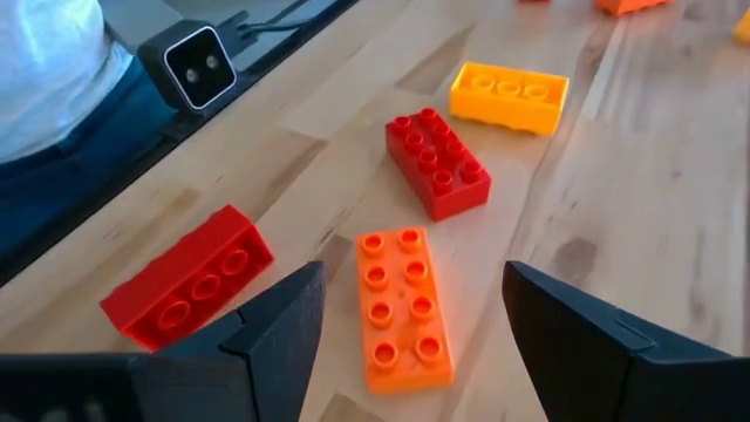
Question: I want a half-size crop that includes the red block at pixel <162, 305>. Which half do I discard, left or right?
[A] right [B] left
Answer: [A] right

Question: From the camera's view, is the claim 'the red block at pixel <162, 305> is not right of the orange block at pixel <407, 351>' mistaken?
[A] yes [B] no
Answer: [B] no

